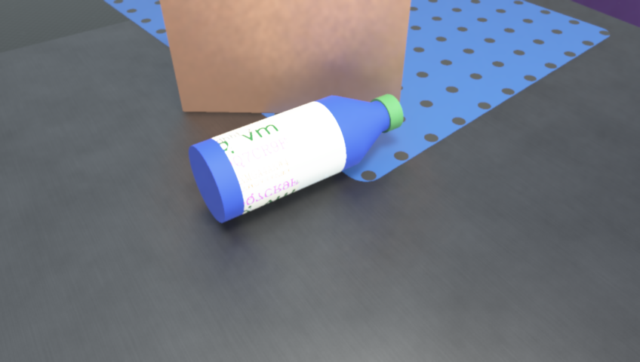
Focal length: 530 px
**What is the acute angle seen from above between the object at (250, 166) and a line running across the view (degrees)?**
33 degrees

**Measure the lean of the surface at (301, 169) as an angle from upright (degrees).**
11 degrees

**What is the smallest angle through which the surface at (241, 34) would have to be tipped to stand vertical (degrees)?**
0 degrees

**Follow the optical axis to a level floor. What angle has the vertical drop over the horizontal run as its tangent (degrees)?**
41 degrees

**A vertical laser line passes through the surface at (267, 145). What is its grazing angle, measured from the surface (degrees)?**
62 degrees

